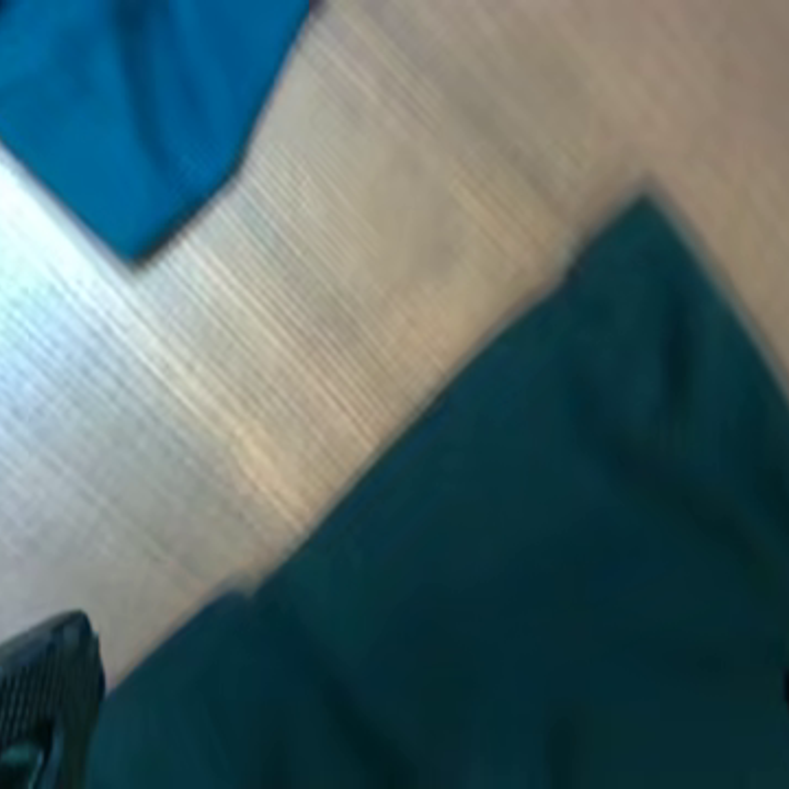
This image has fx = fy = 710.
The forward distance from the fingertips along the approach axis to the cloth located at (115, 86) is 12.7 centimetres.
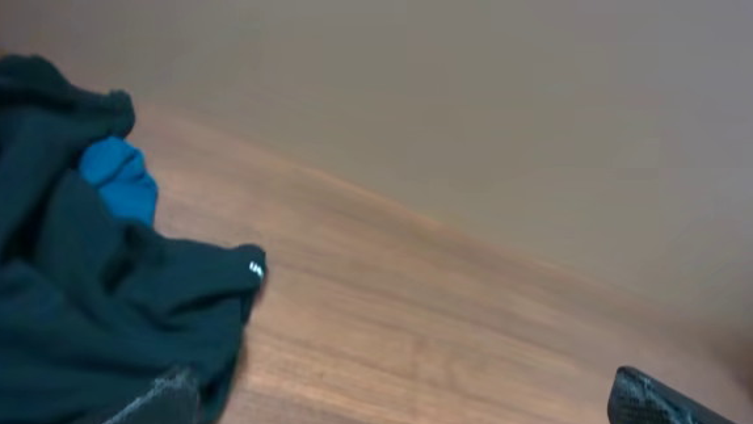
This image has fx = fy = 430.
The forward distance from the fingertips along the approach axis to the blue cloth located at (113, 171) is 30.2 centimetres.
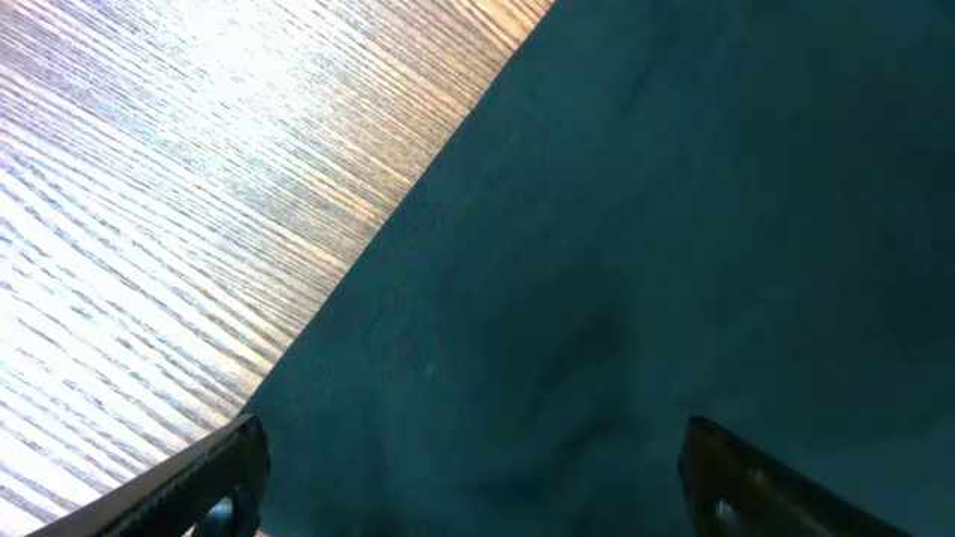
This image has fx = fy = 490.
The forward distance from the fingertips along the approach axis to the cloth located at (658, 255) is 9.2 centimetres.
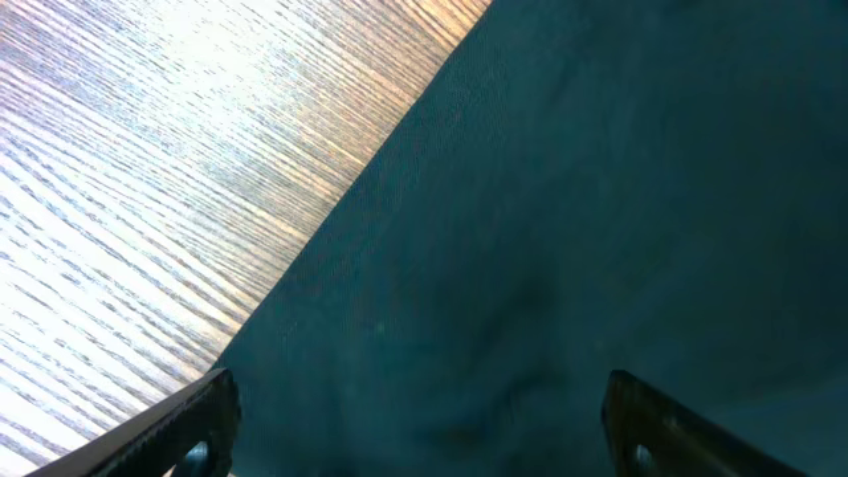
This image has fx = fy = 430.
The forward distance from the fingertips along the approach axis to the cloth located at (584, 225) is 9.4 centimetres.
